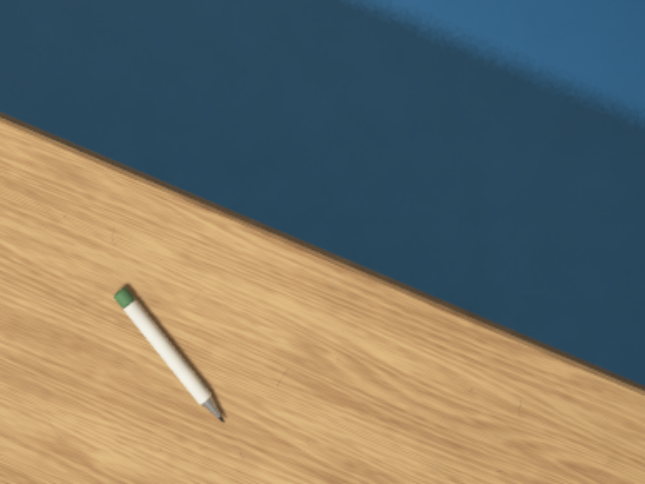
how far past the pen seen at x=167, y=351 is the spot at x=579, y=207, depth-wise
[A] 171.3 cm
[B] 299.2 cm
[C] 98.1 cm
C
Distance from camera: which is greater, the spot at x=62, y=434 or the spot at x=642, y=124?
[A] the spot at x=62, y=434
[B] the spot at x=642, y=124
B
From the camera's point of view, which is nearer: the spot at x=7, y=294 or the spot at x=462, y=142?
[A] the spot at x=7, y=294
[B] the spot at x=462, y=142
A
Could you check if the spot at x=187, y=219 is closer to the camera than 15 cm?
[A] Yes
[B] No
B
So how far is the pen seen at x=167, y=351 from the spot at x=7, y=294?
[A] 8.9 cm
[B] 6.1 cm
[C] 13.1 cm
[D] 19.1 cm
A
